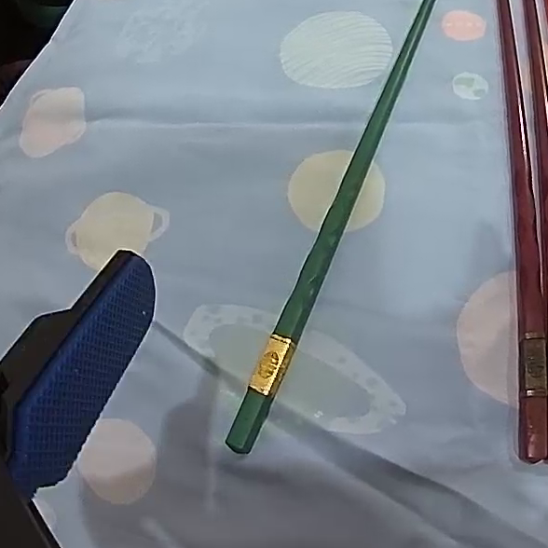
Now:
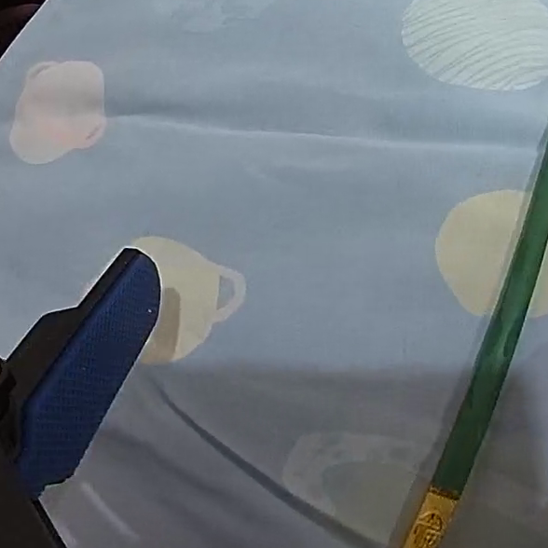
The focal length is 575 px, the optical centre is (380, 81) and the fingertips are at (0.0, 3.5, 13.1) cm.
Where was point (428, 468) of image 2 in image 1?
[273, 326]
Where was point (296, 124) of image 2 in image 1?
[206, 118]
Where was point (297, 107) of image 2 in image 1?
[206, 107]
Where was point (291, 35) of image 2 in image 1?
[205, 62]
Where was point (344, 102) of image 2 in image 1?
[236, 103]
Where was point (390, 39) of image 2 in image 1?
[271, 60]
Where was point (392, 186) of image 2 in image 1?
[262, 152]
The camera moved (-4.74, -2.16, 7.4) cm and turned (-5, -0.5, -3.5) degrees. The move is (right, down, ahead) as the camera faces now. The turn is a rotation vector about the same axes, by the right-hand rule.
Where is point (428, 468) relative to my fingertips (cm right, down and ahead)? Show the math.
In image 1: (273, 326)
Lens distortion: too large to triangulate
Depth ~ 10.4 cm
Right of the camera ~ 1.0 cm
Down from the camera ~ 8.4 cm
Offset = (right, down, depth) - fingertips = (1.0, 8.4, 10.4) - (0.0, 3.5, 13.1) = (1.0, 4.9, -2.7) cm
Between the fingers? no
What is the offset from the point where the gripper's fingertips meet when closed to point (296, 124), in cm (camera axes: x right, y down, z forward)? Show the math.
In image 1: (206, 118)
Lens distortion: too large to triangulate
Depth ~ 16.0 cm
Right of the camera = (x - centre x) * depth / focal length = (296 - 380) * 16.0 / 575 = -2.3 cm
Down from the camera = (y - centre y) * depth / focal length = (124 - 81) * 16.0 / 575 = 1.2 cm
Offset = (right, down, depth) - fingertips = (-2.3, 1.2, 16.0) - (0.0, 3.5, 13.1) = (-2.3, -2.3, 2.9) cm
Between the fingers? no
